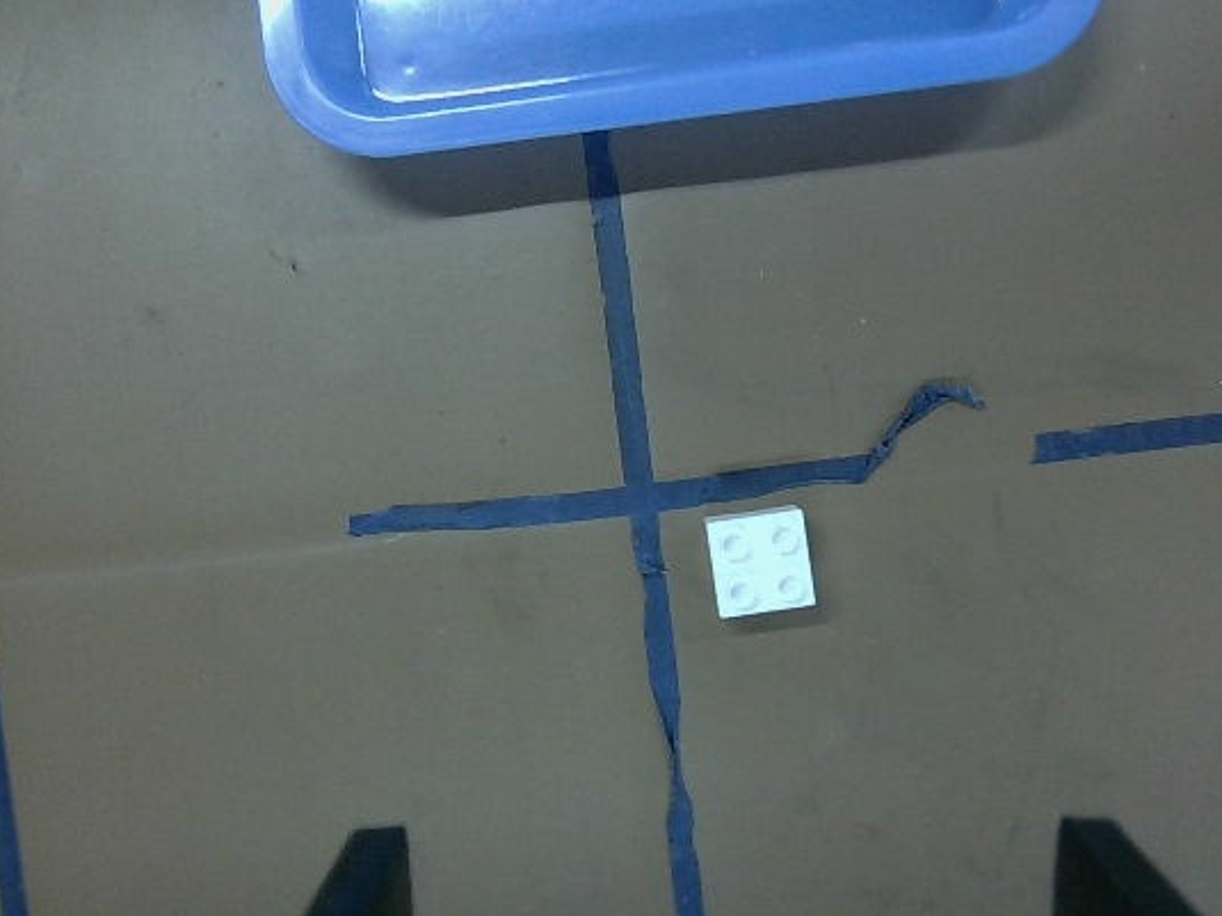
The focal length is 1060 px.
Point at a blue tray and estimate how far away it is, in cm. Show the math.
Pixel: (419, 33)
Edge pixels: (266, 36), (1074, 36)
Size in pixels = 1074 - 266 = 808 px
Real size ≈ 25.1 cm
Depth = focal length * real size / size in pixels = 1060 * 25.1 / 808 = 32.9 cm
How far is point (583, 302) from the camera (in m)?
0.363
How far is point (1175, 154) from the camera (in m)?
0.356
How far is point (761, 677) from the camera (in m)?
0.365
